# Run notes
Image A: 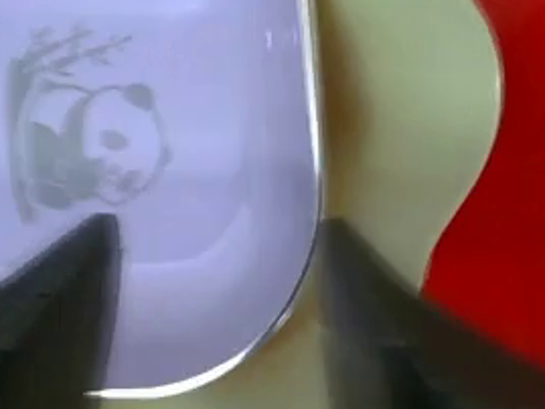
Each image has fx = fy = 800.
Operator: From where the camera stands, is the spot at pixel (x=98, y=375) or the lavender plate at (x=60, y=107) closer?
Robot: The spot at pixel (x=98, y=375)
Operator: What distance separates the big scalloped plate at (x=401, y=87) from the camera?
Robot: 17.7 centimetres
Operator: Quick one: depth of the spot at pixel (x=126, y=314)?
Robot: 20.7 centimetres
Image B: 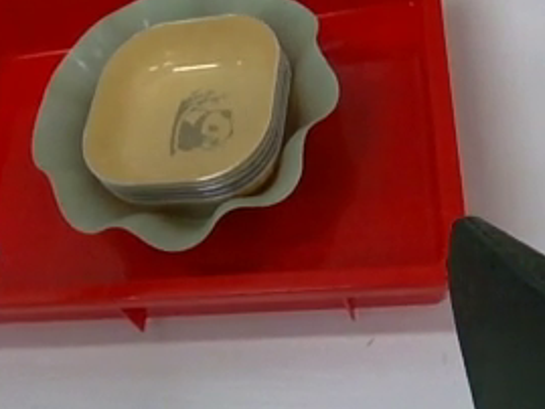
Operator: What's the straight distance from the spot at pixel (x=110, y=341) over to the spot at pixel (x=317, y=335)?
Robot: 14.5 centimetres
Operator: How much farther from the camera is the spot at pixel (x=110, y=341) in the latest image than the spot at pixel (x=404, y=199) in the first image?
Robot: 38.2 centimetres
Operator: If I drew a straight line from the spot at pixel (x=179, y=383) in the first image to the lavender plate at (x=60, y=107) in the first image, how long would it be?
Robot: 8.4 centimetres
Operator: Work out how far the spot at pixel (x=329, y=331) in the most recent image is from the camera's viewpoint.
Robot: 52.7 centimetres
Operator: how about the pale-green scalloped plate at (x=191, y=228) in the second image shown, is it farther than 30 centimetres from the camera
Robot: Yes
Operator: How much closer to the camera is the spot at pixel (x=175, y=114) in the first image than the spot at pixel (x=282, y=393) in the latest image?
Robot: 30.3 centimetres
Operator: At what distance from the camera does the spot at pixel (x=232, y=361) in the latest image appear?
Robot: 53.2 centimetres
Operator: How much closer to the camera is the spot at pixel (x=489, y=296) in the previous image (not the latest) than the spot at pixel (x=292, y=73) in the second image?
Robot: 32.9 centimetres
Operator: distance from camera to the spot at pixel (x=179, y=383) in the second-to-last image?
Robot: 18.4 centimetres
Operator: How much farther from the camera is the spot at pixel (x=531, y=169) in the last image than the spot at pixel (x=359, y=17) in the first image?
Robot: 36.8 centimetres
